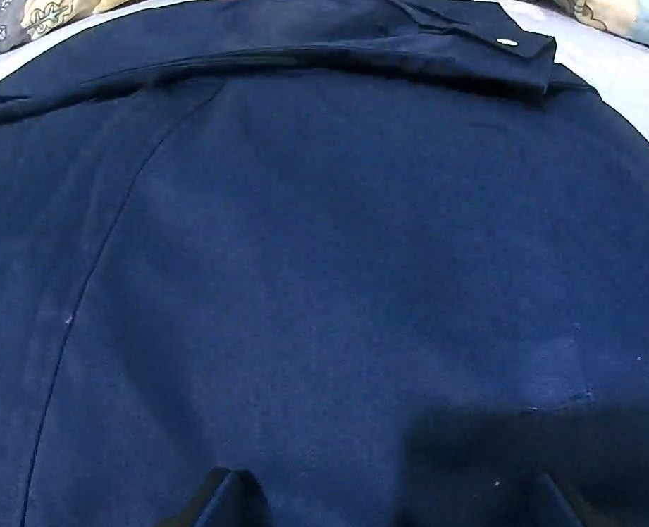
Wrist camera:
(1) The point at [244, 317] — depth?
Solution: The camera is 13.0 cm from the point at [244, 317].
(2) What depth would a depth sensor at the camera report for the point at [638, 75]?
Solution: The camera is 32.3 cm from the point at [638, 75].
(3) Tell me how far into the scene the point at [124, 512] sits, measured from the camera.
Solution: Approximately 9.8 cm.
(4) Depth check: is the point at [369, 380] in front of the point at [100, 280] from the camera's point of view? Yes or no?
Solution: yes
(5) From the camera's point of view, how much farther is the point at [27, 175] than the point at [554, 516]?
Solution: 12.5 cm behind.
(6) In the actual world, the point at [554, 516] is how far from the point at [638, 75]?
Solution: The distance is about 43.9 cm.
